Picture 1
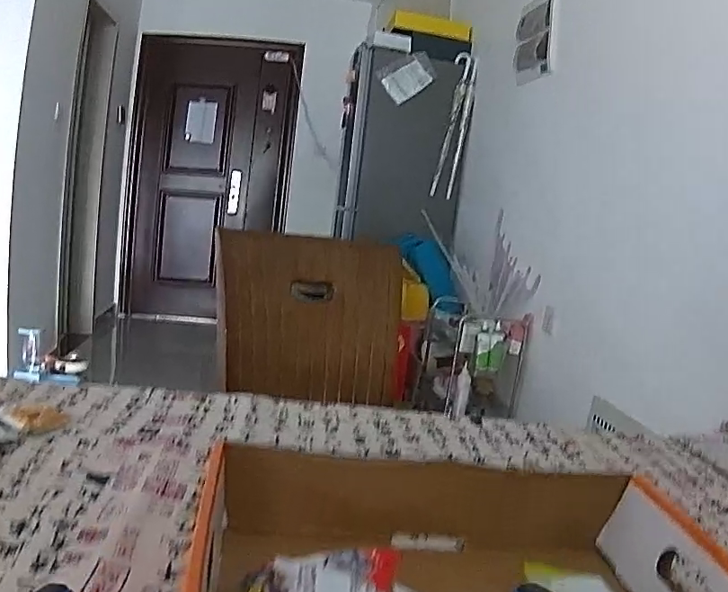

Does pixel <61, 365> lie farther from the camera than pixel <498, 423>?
Yes.
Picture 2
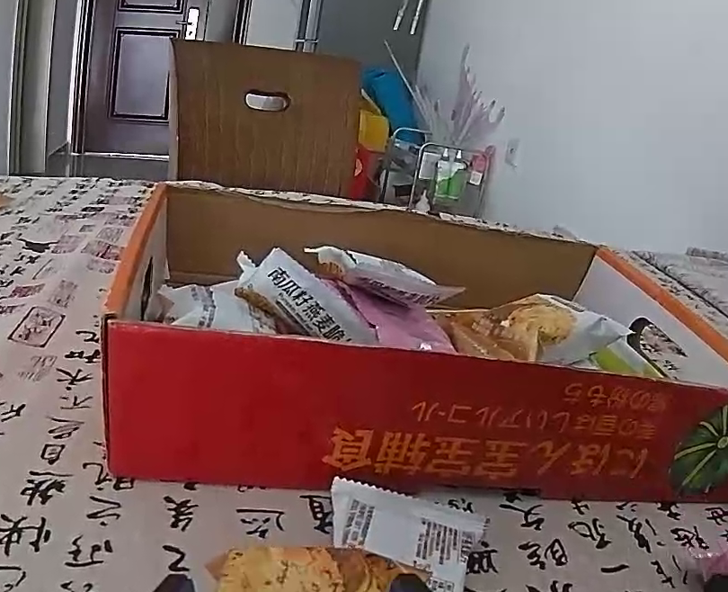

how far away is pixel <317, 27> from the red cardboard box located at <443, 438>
Approximately 3.05 m.
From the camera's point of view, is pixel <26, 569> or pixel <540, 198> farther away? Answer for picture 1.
Pixel <540, 198> is farther.
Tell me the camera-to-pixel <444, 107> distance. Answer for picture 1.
Estimated at 3.19 m.
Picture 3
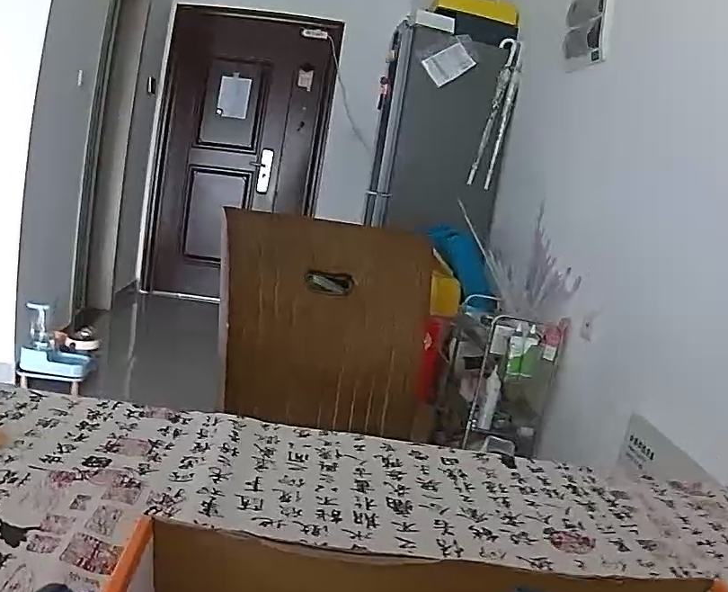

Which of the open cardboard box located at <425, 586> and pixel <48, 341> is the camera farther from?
Pixel <48, 341> is the more distant one.
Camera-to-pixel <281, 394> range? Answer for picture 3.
It's about 1.16 m away.
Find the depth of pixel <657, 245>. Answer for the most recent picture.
That's 1.63 m.
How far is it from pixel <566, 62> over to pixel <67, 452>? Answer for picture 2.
My estimate is 1.86 m.
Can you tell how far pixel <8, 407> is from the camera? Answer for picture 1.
I'd say 0.61 m.
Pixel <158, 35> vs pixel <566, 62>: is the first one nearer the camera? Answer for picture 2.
No.
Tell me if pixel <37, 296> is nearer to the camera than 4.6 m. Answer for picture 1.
Yes.
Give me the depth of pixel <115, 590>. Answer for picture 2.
0.19 m, roughly.
